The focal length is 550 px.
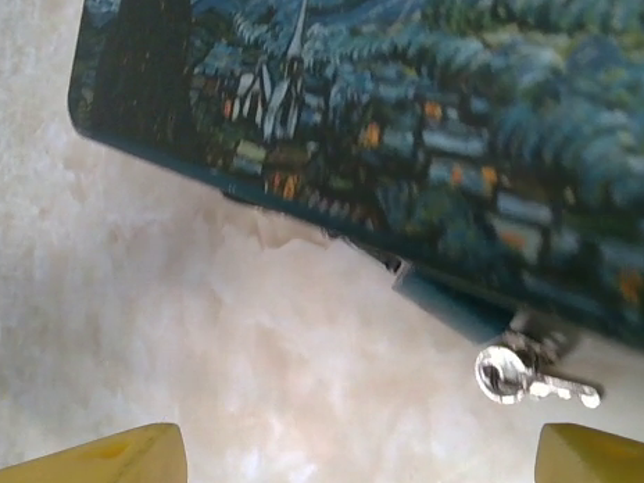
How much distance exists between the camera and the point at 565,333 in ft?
0.408

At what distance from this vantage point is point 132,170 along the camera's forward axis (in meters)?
0.298

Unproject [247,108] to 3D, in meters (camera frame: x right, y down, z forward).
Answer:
(-0.013, -0.023, 0.095)

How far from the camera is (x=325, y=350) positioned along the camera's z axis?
7.18 inches

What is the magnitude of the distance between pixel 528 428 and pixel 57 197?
34.6 centimetres

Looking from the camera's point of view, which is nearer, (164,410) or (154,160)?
(154,160)

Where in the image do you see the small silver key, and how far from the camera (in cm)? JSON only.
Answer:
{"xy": [536, 379], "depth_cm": 12.9}

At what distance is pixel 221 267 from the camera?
0.230 m

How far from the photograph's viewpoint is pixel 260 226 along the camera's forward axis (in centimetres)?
21.4

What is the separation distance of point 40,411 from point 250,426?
0.751ft

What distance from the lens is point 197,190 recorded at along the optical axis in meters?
0.249

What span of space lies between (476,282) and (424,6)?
35 millimetres

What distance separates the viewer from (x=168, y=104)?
115 millimetres

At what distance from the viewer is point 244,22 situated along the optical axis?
0.097 meters

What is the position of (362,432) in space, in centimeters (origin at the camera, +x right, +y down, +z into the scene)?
(1.3, 5.9, 16.8)

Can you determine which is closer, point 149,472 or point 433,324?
point 149,472

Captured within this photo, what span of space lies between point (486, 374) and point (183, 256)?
15.7cm

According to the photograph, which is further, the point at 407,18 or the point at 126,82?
the point at 126,82
